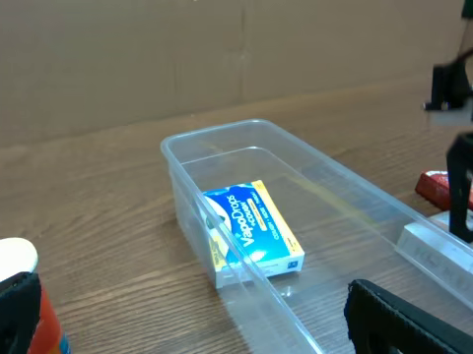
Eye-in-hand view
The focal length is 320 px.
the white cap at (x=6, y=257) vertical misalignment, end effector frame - 3.0 cm down.
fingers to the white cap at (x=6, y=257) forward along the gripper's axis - 5.1 cm.
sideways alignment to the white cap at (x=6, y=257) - 9.0 cm to the left.
